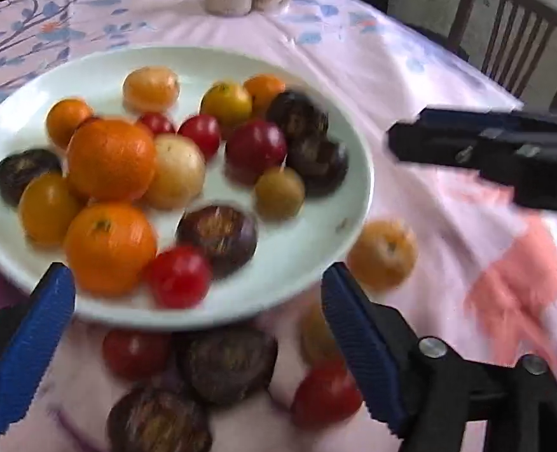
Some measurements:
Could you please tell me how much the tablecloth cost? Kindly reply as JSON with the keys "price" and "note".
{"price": null, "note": "The cost of the tablecloth can't be told from the photo."}

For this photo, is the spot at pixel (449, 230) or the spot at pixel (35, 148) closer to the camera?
the spot at pixel (35, 148)

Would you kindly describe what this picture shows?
A robot gripper is reaching towards a pale plate of small orange, red, yellow and dark round fruits, with more of them lying on a pink patterned tablecloth.

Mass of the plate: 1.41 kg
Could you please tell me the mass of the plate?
The plate has a mass of 1.41 kg.

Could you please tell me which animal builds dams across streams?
The beaver

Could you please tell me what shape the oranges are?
Round, like a ball

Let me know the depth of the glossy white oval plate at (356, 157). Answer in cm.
24.6 cm

